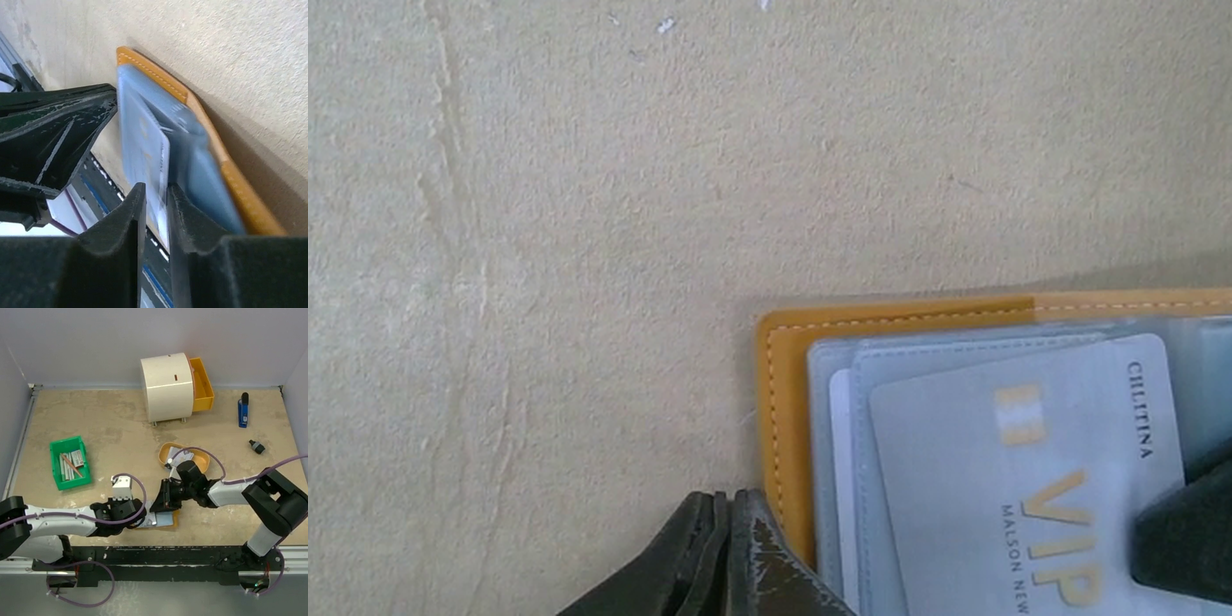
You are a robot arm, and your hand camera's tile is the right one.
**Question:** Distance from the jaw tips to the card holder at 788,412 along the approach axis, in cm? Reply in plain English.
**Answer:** Looking down the gripper's axis, the fingertips are behind the card holder at 788,412 by 1.4 centimeters.

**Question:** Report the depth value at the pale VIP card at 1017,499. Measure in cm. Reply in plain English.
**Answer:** The camera is separated from the pale VIP card at 1017,499 by 14.2 centimeters.

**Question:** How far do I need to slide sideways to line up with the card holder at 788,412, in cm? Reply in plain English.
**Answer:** The lateral shift required before the jaws line up with the card holder at 788,412 is 1.2 centimeters right.

